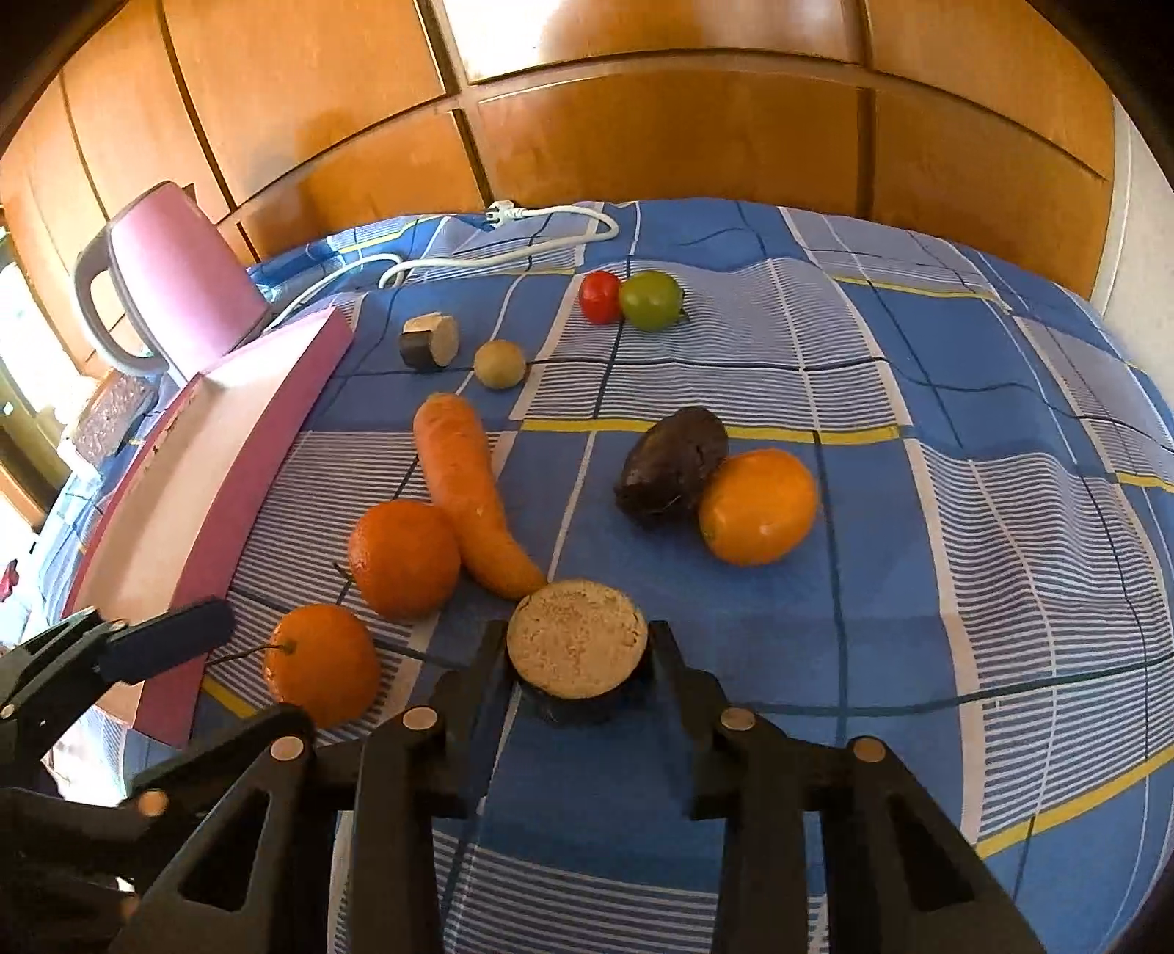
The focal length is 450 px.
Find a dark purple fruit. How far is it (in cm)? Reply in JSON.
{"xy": [672, 467], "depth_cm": 13.0}
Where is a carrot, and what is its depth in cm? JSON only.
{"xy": [470, 492], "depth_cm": 15.1}
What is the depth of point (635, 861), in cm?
8.7
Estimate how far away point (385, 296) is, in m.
0.29
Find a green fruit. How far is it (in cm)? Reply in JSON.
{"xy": [651, 299], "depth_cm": 20.8}
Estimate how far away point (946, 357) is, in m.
0.17
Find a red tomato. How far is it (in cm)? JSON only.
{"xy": [600, 296], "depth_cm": 22.2}
